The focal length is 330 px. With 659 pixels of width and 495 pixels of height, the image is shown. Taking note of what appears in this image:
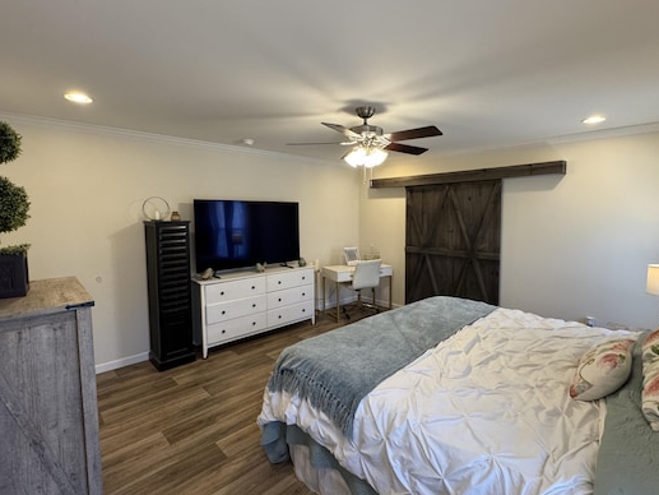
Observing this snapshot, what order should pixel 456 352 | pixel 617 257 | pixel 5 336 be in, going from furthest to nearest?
pixel 617 257
pixel 456 352
pixel 5 336

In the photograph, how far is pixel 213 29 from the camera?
154 centimetres

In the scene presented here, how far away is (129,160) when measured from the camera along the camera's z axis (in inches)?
136

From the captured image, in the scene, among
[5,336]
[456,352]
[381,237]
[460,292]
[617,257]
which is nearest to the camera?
[5,336]

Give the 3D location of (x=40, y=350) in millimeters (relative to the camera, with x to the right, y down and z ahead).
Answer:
(-1188, 419, 1420)

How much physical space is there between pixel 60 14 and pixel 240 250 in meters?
2.92

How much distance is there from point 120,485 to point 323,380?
4.61ft

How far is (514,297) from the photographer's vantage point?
4.09 meters

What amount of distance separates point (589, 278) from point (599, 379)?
2587 millimetres

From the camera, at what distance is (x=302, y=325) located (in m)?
4.70

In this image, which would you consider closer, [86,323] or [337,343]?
[86,323]

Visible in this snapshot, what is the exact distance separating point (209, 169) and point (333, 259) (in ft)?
7.91

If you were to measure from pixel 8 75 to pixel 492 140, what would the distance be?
170 inches

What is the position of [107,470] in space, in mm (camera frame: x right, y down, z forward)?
(-1392, 1398, 2183)

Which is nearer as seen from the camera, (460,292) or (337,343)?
(337,343)

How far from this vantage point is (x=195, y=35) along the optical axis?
158 centimetres

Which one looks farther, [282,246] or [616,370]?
[282,246]

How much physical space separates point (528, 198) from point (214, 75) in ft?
12.0

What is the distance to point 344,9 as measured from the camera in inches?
54.0

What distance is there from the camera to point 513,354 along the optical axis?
206cm

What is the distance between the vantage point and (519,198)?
156 inches

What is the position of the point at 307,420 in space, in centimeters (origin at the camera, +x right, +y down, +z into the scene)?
(-11, 95, 186)

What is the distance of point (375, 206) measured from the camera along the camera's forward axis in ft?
18.3
